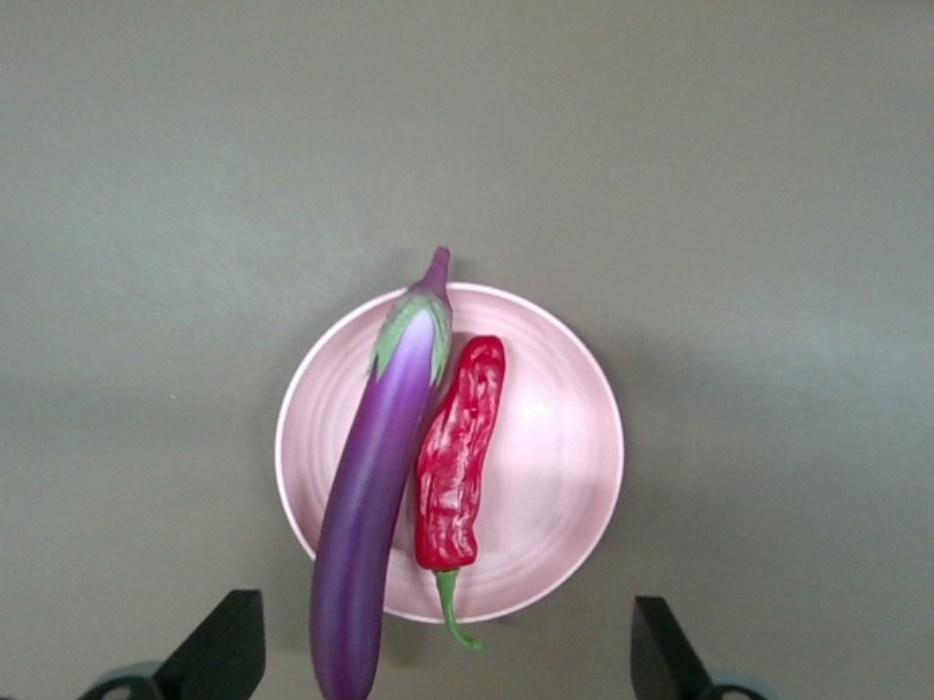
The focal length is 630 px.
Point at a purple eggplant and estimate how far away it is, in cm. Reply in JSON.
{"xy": [412, 346], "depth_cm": 31.8}
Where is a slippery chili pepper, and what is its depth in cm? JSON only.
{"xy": [448, 469], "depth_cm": 34.0}
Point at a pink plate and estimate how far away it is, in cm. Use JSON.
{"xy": [553, 472], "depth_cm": 38.2}
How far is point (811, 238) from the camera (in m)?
0.377
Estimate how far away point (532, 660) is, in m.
0.402
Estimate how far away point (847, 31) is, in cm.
36.3
